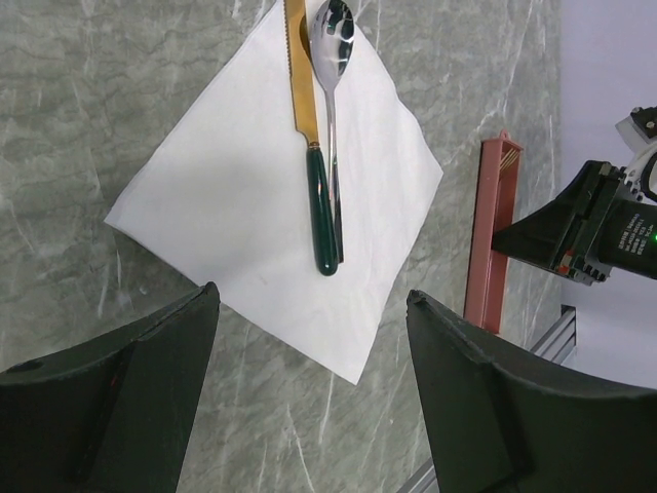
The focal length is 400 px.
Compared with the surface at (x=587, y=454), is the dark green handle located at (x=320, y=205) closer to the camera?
no

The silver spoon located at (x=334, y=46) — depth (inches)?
Approximately 9.7 in.

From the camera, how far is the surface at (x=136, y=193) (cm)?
It's roughly 18.9 cm from the lens.

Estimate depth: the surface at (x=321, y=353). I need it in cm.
28.2 cm from the camera.

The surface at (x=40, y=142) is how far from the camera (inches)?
The camera is 6.5 in from the surface at (x=40, y=142).

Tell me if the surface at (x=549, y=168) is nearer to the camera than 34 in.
yes

